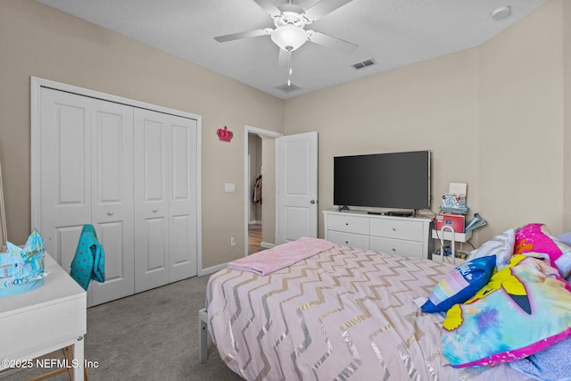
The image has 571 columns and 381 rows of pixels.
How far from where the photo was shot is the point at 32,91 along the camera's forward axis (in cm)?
229

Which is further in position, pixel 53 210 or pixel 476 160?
pixel 476 160

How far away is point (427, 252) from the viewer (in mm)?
3100

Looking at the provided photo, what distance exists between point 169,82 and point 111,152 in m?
1.08

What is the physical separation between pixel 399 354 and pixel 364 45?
9.70 feet

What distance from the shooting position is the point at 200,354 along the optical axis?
5.99 feet

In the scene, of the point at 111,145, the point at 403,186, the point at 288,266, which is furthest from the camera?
the point at 403,186

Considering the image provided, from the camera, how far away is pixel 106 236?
2.75m

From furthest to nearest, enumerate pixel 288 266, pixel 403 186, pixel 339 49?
1. pixel 403 186
2. pixel 339 49
3. pixel 288 266

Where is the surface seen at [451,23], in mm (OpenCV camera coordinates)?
(1561, -1565, 2562)

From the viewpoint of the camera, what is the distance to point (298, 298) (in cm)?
143

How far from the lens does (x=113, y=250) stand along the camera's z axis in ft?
9.23

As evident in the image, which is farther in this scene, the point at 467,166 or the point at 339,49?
the point at 467,166

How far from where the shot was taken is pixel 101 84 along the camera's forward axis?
2.69m

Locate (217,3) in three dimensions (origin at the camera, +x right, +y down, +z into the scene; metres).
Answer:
(-0.57, -1.56, 2.28)

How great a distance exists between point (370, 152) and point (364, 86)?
934 millimetres

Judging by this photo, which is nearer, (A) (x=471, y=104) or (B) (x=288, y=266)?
(B) (x=288, y=266)

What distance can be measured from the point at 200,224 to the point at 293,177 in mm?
1692

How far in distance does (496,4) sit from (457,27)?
1.13 feet

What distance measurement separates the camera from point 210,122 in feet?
12.0

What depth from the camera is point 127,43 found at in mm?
2859

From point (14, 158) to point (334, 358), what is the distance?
2817 mm

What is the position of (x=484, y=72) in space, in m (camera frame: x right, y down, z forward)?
(2.12, -1.25, 2.91)
